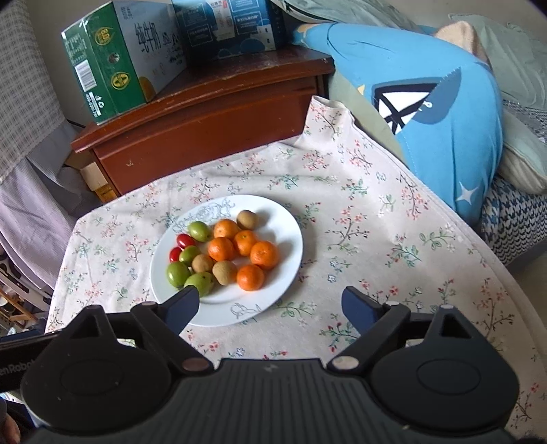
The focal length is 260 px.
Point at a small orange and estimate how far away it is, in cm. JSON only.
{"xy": [249, 278], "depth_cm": 26.8}
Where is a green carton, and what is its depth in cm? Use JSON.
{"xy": [124, 50], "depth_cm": 26.6}
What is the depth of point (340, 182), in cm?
37.0
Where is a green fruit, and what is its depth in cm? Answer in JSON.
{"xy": [177, 272], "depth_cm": 28.8}
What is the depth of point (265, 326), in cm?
25.5
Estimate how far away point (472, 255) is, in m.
0.189
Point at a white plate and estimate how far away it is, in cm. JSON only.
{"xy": [230, 304], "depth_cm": 27.0}
